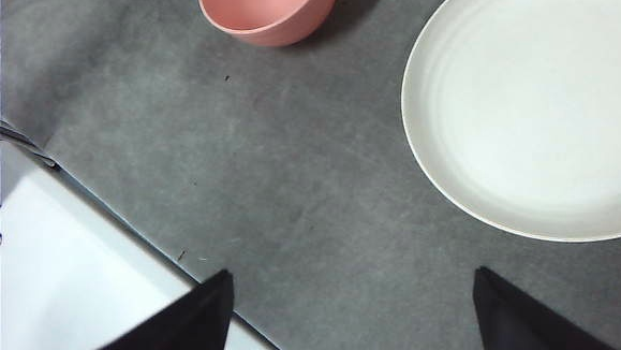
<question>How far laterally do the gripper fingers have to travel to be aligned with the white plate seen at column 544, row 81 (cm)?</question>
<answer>Something like 12.6 centimetres right.</answer>
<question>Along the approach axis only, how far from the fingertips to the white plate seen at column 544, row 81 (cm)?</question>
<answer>Looks like 21.3 centimetres.</answer>
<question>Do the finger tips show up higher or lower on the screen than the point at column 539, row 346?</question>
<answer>In the photo, the finger tips appear higher than the point at column 539, row 346.</answer>
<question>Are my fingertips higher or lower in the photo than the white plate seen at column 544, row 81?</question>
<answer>The fingertips are lower in the photo.</answer>
